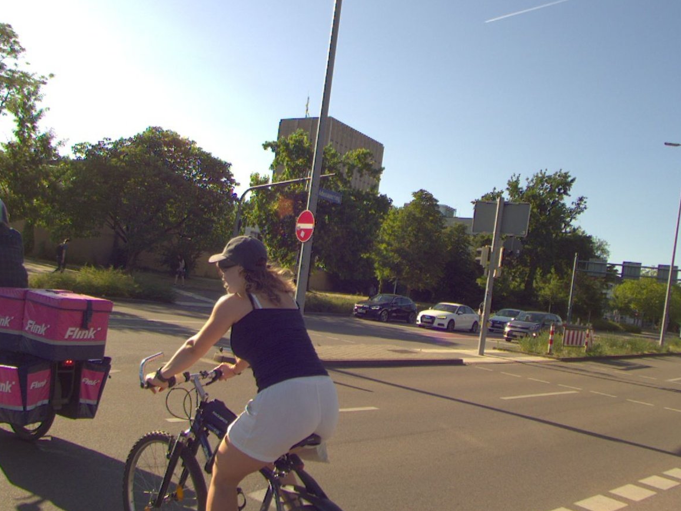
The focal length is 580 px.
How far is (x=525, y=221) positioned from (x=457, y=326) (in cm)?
1291

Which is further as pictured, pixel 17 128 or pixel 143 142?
pixel 143 142

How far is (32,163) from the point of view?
19.9 meters

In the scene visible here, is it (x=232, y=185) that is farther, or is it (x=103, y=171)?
(x=232, y=185)

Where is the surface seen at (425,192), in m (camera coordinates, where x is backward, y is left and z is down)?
(-59.92, -8.65, -6.19)

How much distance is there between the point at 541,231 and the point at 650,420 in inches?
2605

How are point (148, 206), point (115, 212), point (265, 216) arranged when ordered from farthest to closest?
point (265, 216)
point (115, 212)
point (148, 206)

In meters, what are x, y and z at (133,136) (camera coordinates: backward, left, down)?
(-30.80, 10.92, -6.02)

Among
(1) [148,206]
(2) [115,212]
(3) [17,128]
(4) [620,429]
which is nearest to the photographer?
(4) [620,429]

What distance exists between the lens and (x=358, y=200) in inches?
1808

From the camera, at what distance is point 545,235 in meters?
72.1

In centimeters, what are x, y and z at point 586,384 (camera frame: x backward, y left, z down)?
(-1357, -578, 291)

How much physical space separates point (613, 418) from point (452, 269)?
6291cm

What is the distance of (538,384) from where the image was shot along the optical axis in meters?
12.4

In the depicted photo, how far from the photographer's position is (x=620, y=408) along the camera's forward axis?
10.4m

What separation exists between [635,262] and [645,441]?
58753 millimetres

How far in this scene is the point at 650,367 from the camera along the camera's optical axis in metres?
20.8

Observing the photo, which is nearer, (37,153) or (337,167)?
(37,153)

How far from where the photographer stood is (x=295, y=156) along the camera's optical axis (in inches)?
1672

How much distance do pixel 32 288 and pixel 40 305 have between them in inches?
26.7

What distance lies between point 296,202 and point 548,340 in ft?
79.8

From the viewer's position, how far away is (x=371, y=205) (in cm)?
4337

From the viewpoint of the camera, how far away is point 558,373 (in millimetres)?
15086
